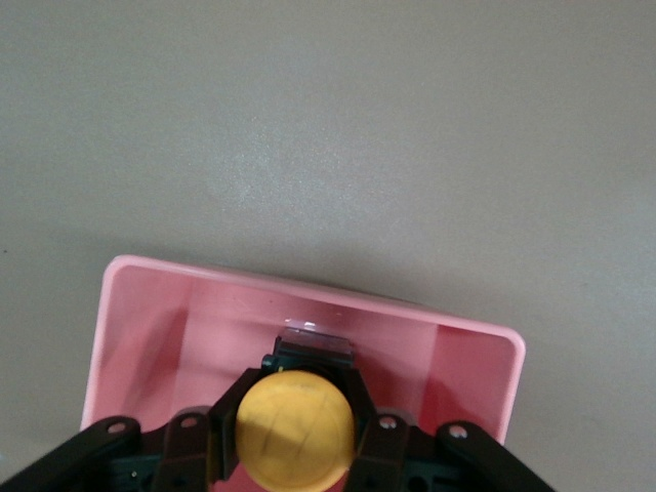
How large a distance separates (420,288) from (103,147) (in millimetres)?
176

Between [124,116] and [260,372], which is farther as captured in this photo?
[124,116]

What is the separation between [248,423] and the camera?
0.405ft

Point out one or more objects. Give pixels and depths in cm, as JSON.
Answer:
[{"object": "yellow cap", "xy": [296, 431], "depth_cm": 12.2}, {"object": "tray floor", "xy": [144, 329], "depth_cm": 15.8}]

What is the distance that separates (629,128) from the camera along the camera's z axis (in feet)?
0.664

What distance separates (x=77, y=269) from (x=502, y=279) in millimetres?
218

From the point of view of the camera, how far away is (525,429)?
0.209 metres

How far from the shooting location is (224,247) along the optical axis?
201 mm

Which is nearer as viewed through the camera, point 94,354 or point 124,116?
point 94,354

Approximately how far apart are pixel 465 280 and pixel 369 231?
0.056m

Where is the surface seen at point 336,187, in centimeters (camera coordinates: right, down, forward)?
(0.3, -3.1, 20.1)

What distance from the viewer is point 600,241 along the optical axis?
0.205 meters

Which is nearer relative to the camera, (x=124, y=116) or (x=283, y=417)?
(x=283, y=417)

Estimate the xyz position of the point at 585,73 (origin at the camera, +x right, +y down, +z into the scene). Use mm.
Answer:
(130, -89, 201)

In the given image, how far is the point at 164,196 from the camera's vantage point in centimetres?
19.9

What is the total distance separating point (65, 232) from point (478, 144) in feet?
0.704

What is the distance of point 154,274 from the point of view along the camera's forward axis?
15.7 centimetres

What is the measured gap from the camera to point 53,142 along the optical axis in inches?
7.76
